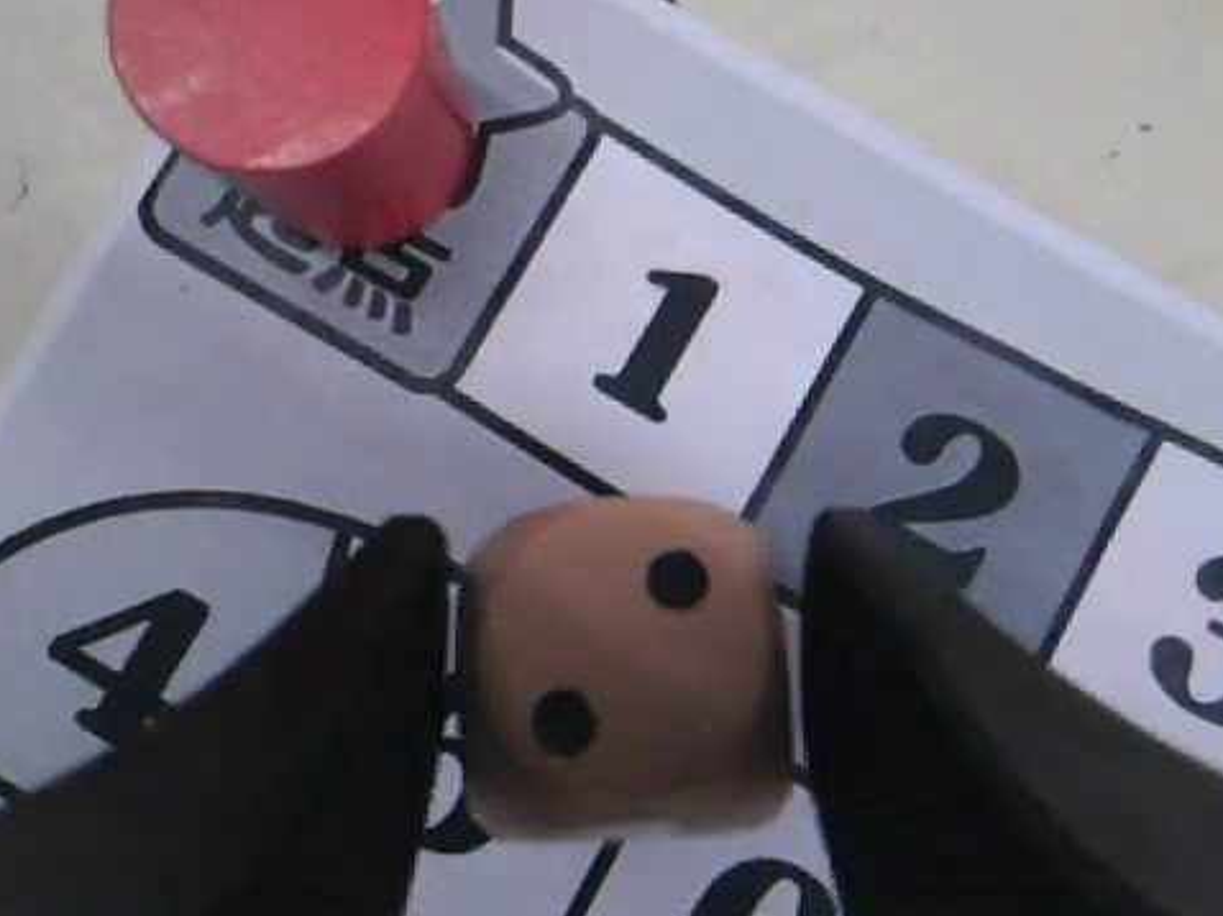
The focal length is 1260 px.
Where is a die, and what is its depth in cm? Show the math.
Pixel: (620, 620)
Edges: (614, 500), (630, 829)
Span in the image = √((630 - 614)² + (829 - 500)²) = 329 px
True span ≈ 2.9 cm
Depth = focal length × true span / span in the image = 1260 × 2.9 / 329 = 11.1 cm
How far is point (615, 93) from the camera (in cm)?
18.9
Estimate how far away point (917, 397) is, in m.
0.185
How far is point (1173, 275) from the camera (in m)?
0.187
